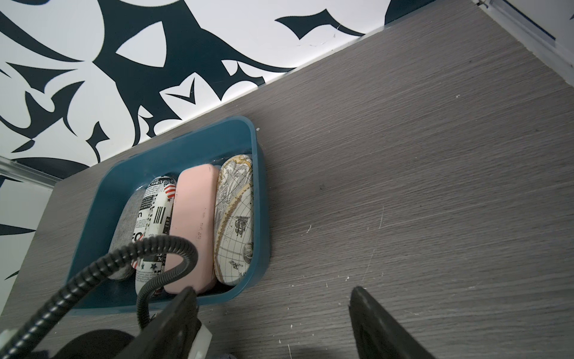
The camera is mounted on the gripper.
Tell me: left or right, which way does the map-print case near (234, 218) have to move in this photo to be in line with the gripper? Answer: right
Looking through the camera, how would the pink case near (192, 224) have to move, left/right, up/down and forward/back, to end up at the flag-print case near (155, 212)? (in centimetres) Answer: 6.6 centimeters to the left, 1.1 centimeters up, 2.8 centimeters forward
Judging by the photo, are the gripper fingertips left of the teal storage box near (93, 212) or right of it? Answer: right
